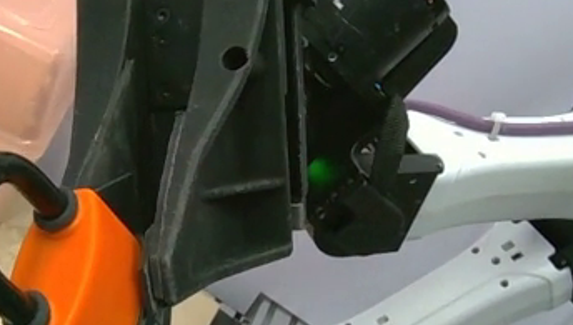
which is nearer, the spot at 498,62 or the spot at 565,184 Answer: spot at 565,184
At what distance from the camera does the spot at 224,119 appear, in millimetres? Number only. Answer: 202
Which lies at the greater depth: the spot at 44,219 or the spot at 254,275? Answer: spot at 254,275
